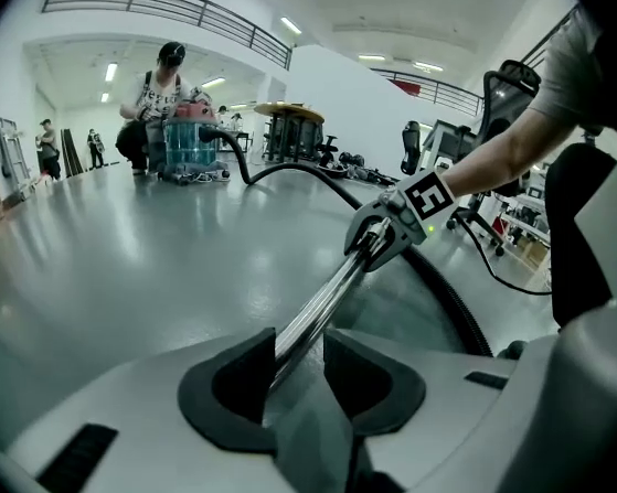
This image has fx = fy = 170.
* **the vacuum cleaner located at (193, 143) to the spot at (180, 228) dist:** 24.9 inches.
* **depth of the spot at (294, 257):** 14.4 inches.
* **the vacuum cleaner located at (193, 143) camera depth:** 26.8 inches.
